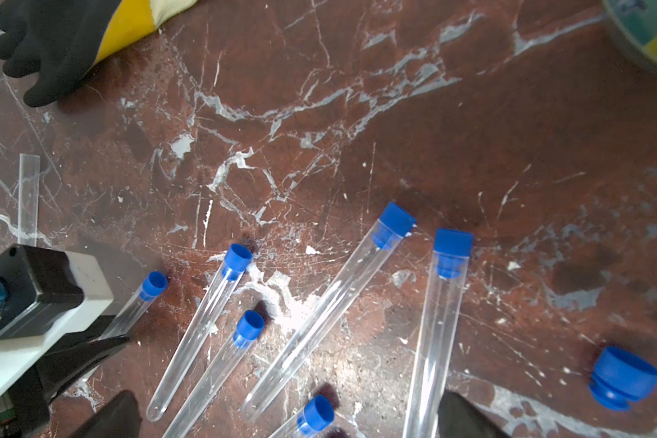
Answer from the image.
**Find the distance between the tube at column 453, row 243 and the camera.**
Approx. 0.138 m.

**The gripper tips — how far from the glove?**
Approx. 0.289 m.

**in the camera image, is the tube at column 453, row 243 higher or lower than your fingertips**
Higher.

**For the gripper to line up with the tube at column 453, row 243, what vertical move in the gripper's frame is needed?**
Up by 0.021 m.

